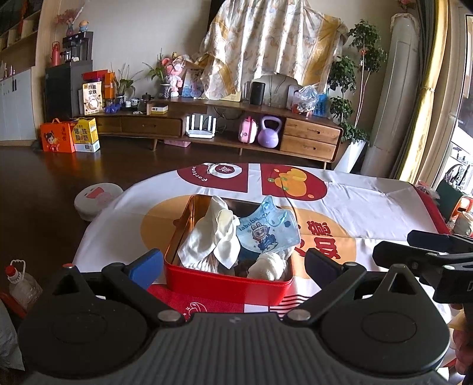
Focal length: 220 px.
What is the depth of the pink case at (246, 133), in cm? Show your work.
True size ≈ 23.0 cm
Edge pixels: (245, 143), (250, 116)
Size in pixels = √((250 − 245)² + (143 − 116)²) = 27 px
Depth = focal length × true size / size in pixels = 220 × 23.0 / 27 = 187.4 cm
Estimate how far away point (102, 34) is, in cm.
150.4
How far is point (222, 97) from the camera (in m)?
1.81
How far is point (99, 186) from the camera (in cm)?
102.9
